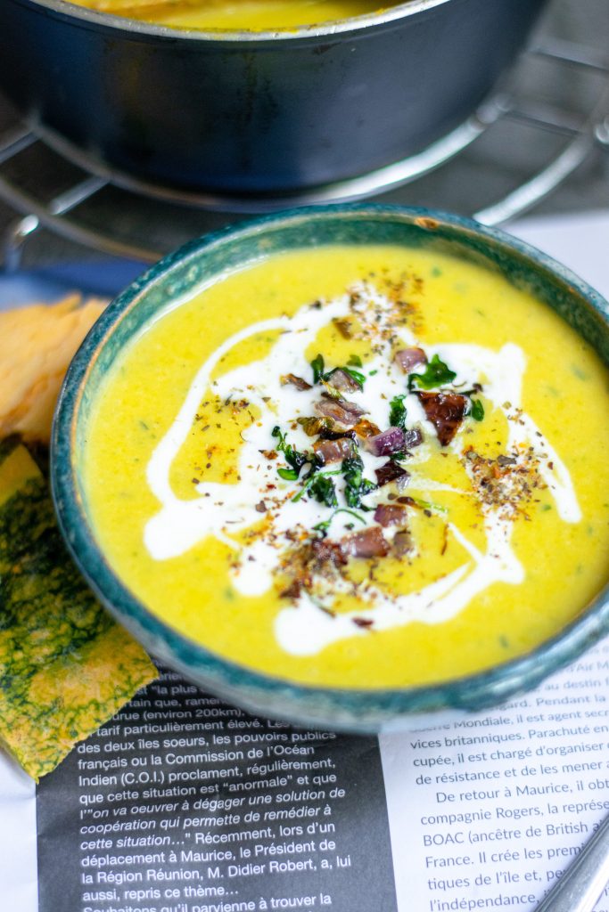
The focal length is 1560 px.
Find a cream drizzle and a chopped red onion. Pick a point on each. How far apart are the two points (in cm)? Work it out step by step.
Cream drizzle: at (305, 515), depth: about 39.8 cm
Chopped red onion: at (444, 413), depth: about 41.7 cm
Difference in the image plane: about 4.6 cm
Depth difference = 41.7 - 39.8 = 1.9 cm
Total distance = sqrt(difference in the image plane^2 + depth difference^2) = sqrt(4.6^2 + 1.9^2) = 5.0 cm
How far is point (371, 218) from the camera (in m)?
0.451
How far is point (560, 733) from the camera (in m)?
0.420
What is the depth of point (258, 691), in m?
0.365
